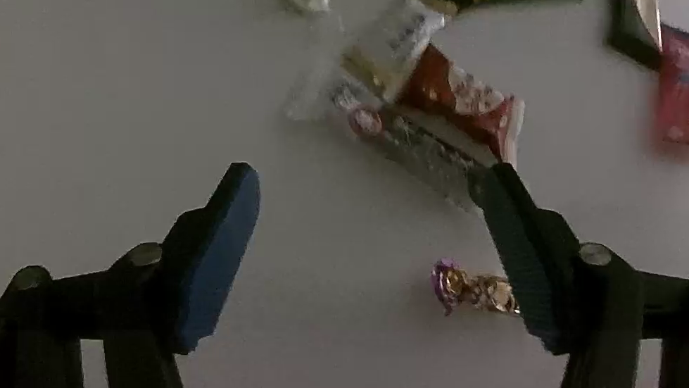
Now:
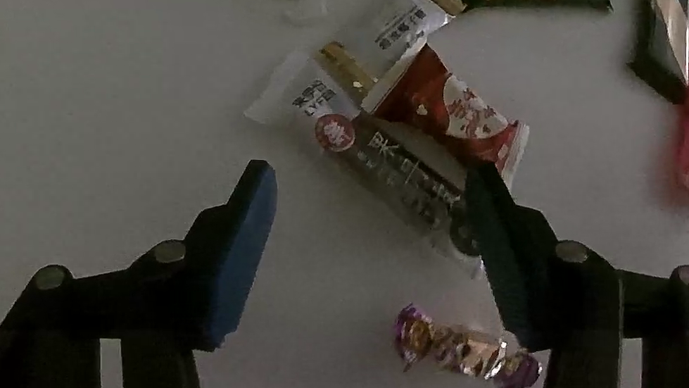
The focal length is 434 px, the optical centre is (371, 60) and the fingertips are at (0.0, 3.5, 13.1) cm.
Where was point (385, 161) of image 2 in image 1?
[408, 138]
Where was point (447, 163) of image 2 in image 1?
[459, 136]
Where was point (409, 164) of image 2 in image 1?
[428, 139]
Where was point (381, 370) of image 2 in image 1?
[426, 316]
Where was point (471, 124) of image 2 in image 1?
[474, 102]
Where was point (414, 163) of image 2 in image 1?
[432, 138]
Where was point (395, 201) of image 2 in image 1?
[420, 170]
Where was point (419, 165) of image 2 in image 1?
[436, 139]
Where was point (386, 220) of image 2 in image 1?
[414, 186]
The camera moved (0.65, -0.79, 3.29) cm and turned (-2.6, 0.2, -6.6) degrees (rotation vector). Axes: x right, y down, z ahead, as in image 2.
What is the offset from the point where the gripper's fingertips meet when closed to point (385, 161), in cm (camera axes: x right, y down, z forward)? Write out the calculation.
Match in image 1: (408, 138)
Lens distortion: small
Corrected for the turn = (408, 138) rotated by (2.6, -0.2, 6.6) degrees = (398, 121)
Shift in y = 121 - 161 = -40 px
Pixels from centre = 121 - 60 = 61 px
Depth = (focal length * move down - pixels from centre * move ahead) / shift = (434 * (-0.79) - 61 * 3.29) / (-40) = (-342.86 - 200.69) / (-40) = -543.55 / (-40) = 13.6 cm
Right of the camera = (x - centre x) * depth / focal length = (385 - 371) * 13.6 / 434 = 0.4 cm
Down from the camera = (y - centre y) * depth / focal length = (161 - 60) * 13.6 / 434 = 3.2 cm
From the fingertips = (right, down, depth) - fingertips = (0.4, 3.2, 13.6) - (0.0, 3.5, 13.1) = (0.4, -0.3, 0.5) cm
Between the fingers? maybe
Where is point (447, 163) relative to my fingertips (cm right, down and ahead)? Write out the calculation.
Match in image 1: (459, 136)
Lens distortion: small
Corrected for the turn = (459, 136) rotated by (2.6, -0.2, 6.6) degrees = (449, 125)
Shift in y = 125 - 163 = -38 px
Pixels from centre = 125 - 60 = 65 px
Depth = (focal length * move down - pixels from centre * move ahead) / shift = (434 * (-0.79) - 65 * 3.29) / (-38) = (-342.86 - 213.85) / (-38) = -556.71 / (-38) = 14.7 cm
Right of the camera ≈ 2.7 cm
Down from the camera ≈ 3.6 cm
From the fingertips = (right, down, depth) - fingertips = (2.7, 3.6, 14.7) - (0.0, 3.5, 13.1) = (2.7, 0.1, 1.6) cm
Between the fingers? no
